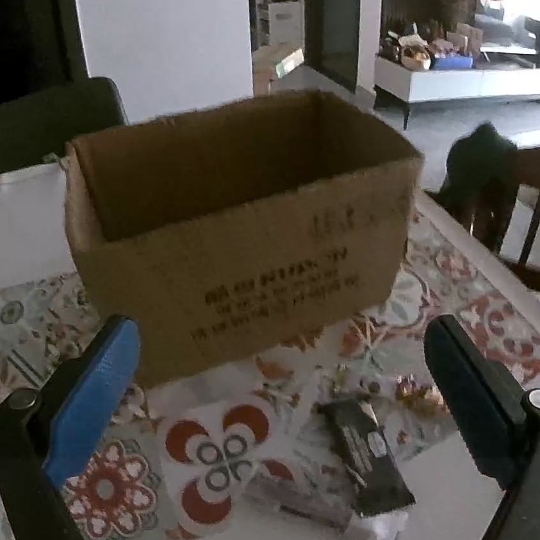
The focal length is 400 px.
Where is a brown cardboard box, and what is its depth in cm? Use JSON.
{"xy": [245, 225], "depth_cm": 21.9}
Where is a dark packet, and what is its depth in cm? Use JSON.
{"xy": [380, 492], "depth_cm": 19.7}
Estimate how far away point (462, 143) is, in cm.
49.0
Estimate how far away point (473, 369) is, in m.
0.082
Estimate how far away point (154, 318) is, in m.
0.231
